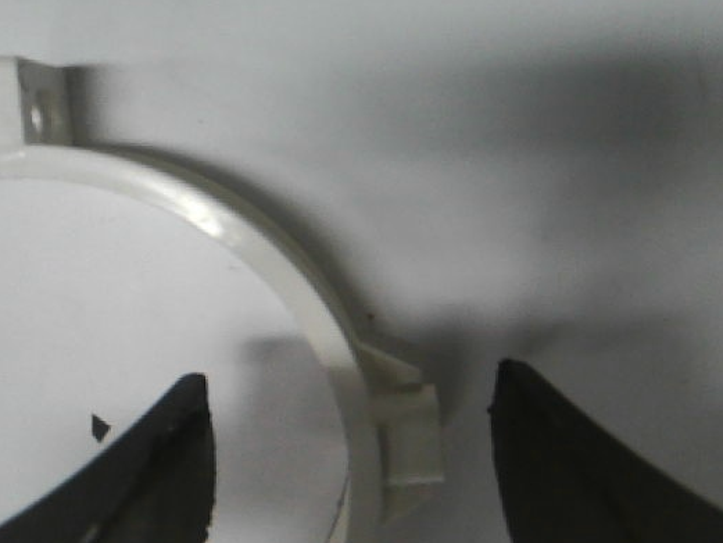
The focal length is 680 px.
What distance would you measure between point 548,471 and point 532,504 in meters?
0.010

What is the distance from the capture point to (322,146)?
13.9 cm

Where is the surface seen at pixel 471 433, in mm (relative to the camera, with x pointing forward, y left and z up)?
(149, -23, -35)

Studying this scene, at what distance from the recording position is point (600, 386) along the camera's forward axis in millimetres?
149

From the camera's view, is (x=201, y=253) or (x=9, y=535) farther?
(x=201, y=253)

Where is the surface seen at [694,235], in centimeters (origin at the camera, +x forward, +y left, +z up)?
(14.5, -6.9, 0.8)

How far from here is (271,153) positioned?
0.139m

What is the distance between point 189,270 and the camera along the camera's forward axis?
0.467 ft

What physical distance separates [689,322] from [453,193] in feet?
0.187

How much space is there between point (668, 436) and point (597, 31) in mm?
87

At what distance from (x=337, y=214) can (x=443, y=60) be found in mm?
38

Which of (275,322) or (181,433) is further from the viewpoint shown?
(275,322)

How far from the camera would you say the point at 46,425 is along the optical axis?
0.147 m

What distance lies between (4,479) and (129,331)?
0.138 ft

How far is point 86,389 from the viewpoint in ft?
0.479

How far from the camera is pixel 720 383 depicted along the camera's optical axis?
149mm

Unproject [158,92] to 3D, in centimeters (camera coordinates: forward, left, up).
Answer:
(13.6, 4.1, 3.6)

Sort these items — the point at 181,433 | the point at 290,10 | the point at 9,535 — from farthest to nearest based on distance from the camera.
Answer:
the point at 290,10
the point at 181,433
the point at 9,535

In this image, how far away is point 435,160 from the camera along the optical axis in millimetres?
141

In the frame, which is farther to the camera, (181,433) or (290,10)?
(290,10)

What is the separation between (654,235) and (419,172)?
0.051 metres

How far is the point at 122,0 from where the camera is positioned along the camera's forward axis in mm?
134

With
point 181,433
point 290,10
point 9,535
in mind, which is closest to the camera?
point 9,535
